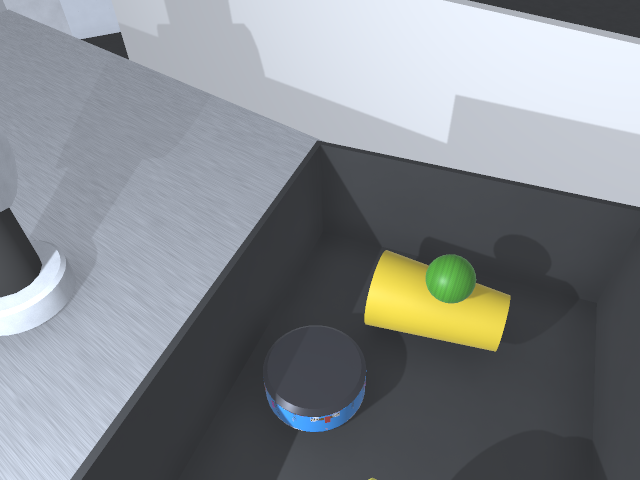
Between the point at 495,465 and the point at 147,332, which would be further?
the point at 147,332

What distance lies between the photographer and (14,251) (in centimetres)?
46.4

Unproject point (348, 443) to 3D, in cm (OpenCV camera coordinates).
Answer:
(2.3, 16.2, 40.2)

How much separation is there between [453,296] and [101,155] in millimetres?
536

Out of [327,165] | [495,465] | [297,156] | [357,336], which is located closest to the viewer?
[495,465]

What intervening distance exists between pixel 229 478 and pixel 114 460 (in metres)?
0.114

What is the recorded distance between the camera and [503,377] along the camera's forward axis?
0.440 m

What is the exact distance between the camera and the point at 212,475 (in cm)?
38.8

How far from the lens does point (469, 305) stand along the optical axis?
0.421 metres

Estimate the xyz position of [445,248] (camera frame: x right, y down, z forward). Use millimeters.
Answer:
(130, 9, 524)

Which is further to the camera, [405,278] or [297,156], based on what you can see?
[297,156]

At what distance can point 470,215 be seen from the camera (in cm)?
48.4

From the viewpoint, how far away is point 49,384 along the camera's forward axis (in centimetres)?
45.1

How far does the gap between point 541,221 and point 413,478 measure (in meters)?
0.247

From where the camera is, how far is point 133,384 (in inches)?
17.67

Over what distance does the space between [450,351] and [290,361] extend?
14.9cm

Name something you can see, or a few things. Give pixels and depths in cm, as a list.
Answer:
- ball [450, 278]: 39.2 cm

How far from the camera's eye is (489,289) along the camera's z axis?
17.12 inches
